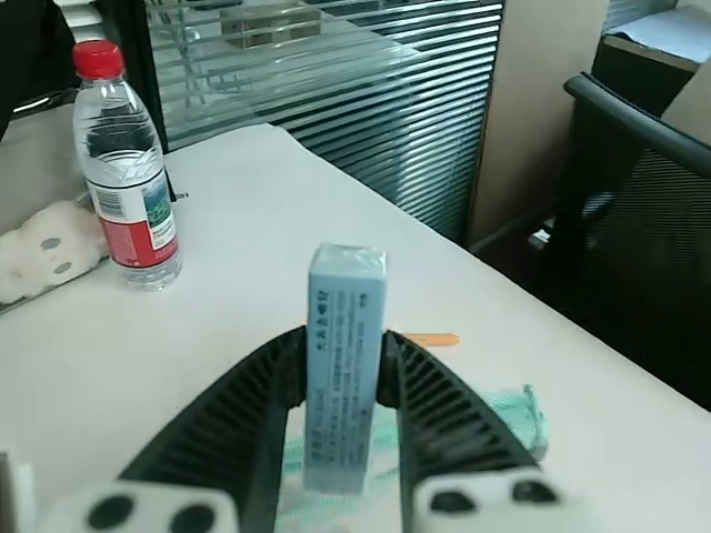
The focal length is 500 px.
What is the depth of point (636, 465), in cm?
40.5
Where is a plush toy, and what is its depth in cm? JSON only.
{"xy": [44, 250], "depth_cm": 44.8}
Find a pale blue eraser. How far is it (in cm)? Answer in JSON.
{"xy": [342, 368], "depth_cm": 12.7}
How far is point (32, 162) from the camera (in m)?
0.441
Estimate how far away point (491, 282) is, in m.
0.558
